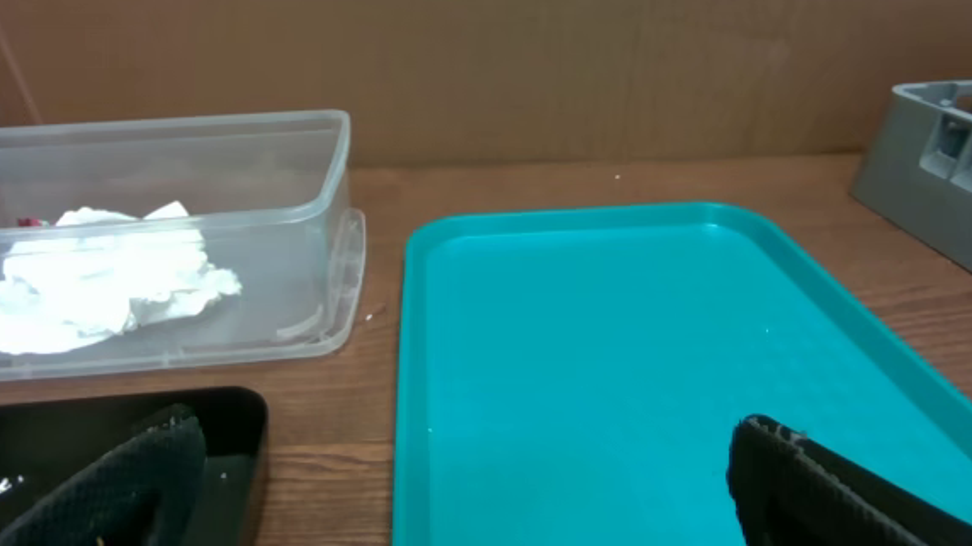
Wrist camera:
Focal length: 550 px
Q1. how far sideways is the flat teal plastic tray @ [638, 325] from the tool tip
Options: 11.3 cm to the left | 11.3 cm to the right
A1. 11.3 cm to the right

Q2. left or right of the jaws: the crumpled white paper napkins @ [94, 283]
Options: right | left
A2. left

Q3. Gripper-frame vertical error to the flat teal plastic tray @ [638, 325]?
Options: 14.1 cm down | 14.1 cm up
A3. 14.1 cm down

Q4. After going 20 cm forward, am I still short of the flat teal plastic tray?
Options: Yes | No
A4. Yes

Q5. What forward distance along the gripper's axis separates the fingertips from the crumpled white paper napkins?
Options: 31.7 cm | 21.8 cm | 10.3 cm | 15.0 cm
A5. 21.8 cm

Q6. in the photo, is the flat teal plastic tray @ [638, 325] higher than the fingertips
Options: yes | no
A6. yes

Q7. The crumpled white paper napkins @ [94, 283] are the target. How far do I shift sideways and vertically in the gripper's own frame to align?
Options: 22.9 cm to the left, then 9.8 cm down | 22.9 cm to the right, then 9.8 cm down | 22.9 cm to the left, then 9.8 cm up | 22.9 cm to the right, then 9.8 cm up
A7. 22.9 cm to the left, then 9.8 cm down

